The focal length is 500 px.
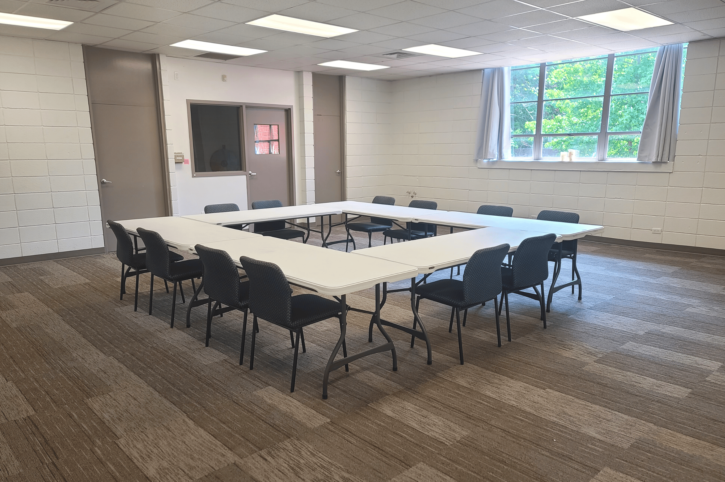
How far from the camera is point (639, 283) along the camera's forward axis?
5617mm

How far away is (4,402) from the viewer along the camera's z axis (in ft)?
9.74

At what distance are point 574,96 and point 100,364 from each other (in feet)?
24.9

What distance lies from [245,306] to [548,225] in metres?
3.18

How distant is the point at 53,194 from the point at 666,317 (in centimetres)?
728

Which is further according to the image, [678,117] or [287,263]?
[678,117]

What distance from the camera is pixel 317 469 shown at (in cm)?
234

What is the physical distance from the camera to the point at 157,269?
4.25 metres

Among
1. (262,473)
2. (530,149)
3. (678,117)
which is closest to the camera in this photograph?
(262,473)

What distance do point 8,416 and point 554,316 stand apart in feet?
13.4

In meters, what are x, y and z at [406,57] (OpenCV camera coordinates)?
(0.67, -2.81, 7.72)

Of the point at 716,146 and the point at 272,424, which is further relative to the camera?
the point at 716,146

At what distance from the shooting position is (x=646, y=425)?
273 centimetres

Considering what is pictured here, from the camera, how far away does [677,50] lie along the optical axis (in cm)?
679

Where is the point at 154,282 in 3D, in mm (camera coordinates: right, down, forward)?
(-2324, 469, 5637)

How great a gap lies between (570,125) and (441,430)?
6841mm

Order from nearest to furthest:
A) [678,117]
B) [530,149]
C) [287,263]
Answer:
1. [287,263]
2. [678,117]
3. [530,149]

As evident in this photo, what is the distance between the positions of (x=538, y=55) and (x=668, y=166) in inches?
96.5

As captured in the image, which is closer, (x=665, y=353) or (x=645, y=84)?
(x=665, y=353)

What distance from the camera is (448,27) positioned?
5785mm

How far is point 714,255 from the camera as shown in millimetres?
6945

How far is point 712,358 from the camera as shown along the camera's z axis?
3.61 m

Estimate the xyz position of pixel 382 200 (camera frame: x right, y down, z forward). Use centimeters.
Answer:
(30, -59, 744)
